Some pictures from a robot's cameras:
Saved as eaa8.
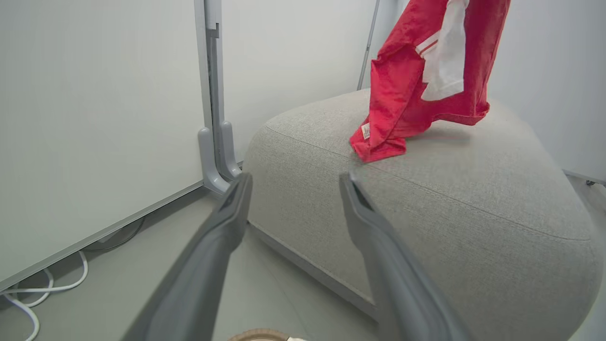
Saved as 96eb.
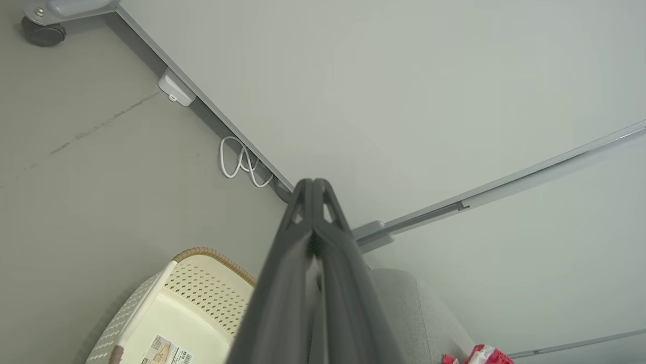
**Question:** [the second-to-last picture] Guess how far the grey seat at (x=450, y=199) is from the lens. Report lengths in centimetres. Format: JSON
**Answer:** {"result_cm": 28.5}

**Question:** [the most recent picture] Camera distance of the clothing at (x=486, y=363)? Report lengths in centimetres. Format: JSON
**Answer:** {"result_cm": 53.3}

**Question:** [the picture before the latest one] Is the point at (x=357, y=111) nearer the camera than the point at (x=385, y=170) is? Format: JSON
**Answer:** {"result": false}

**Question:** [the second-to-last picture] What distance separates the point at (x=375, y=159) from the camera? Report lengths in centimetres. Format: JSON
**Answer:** {"result_cm": 33.8}

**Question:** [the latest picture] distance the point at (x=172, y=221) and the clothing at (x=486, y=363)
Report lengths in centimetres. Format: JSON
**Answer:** {"result_cm": 69.4}

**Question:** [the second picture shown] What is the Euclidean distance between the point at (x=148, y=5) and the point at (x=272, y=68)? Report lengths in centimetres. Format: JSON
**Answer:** {"result_cm": 31.3}

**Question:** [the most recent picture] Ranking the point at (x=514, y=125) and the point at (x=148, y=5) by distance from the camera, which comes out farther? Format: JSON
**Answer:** {"result": "point at (x=514, y=125)"}

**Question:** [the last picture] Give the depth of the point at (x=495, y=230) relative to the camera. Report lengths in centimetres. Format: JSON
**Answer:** {"result_cm": 90.7}

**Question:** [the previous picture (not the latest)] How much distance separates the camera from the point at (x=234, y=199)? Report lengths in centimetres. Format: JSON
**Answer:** {"result_cm": 8.7}

